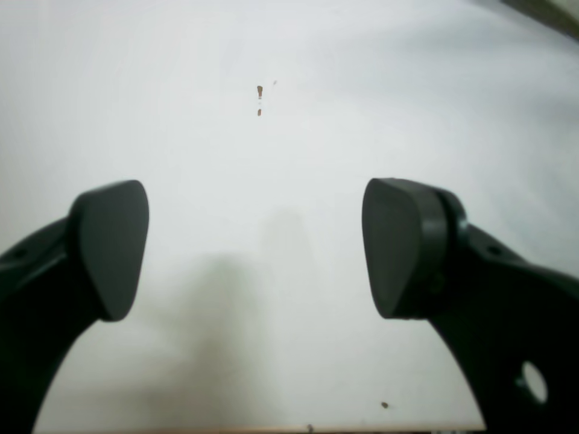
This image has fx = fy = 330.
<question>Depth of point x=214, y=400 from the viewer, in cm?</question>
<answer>17.4</answer>
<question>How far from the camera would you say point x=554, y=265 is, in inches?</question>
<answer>6.6</answer>
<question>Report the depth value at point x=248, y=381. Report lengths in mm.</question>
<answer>174</answer>
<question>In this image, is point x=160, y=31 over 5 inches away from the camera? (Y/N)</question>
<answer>Y</answer>
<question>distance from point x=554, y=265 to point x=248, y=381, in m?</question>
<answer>0.164</answer>
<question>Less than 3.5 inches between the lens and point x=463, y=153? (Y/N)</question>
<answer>N</answer>
